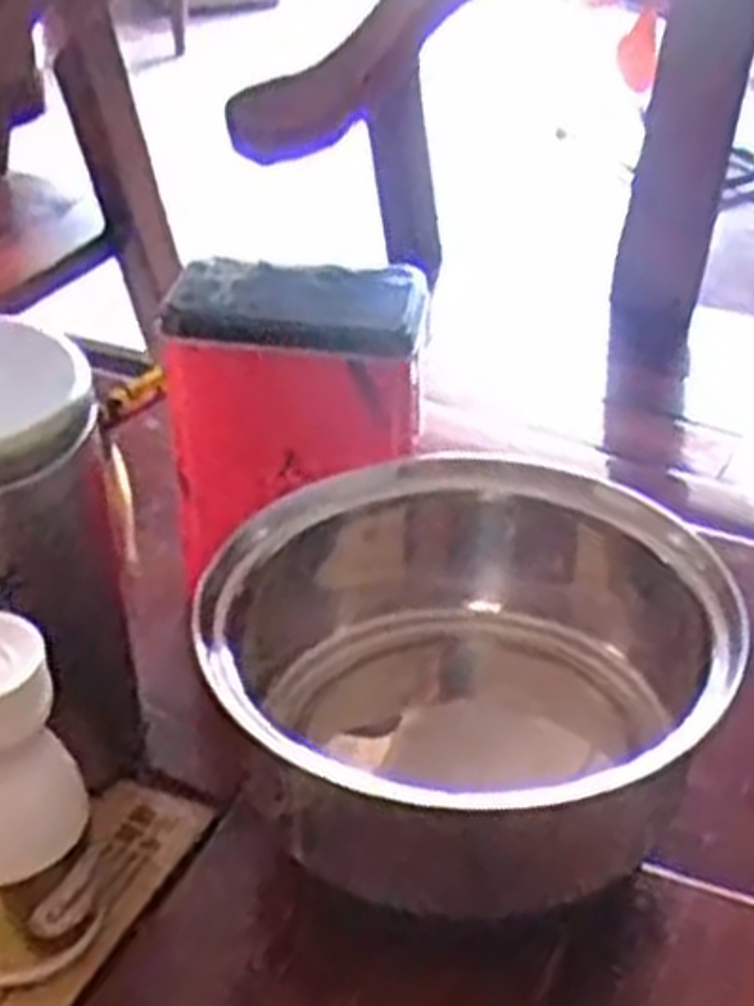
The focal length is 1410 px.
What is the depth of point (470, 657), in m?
0.399
